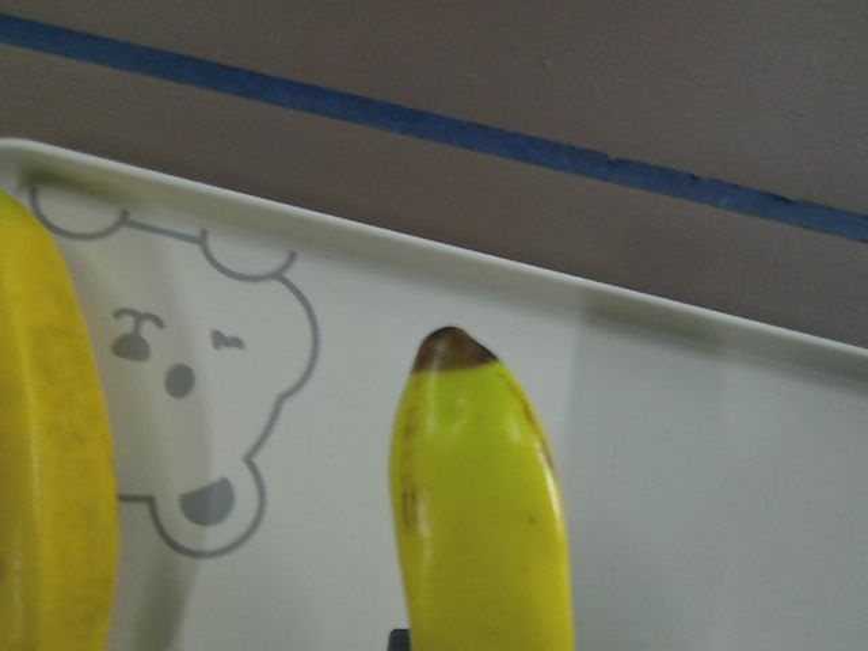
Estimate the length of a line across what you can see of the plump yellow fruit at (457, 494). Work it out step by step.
Actual span ≈ 3.4 cm
Endpoints: (392, 502), (556, 484)
Apparent span = √((556 − 392)² + (502 − 484)²) = 165 px
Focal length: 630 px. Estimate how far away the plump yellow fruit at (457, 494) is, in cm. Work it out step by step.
Distance from the camera = focal length × actual span / apparent span = 630 × 3.4 / 165 = 13.0 cm
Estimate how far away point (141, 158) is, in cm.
20.8
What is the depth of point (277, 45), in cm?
21.6
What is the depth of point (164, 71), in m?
0.21
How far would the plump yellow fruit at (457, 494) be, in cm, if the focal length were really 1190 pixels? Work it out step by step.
Distance from the camera = focal length × actual span / apparent span = 1190 × 3.4 / 165 = 24.5 cm
